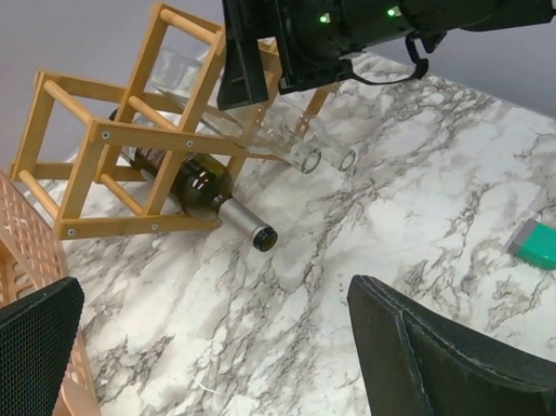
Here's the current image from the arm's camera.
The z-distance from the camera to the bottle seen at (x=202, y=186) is 0.537m.
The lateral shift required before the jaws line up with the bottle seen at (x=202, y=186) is 0.029m to the left.
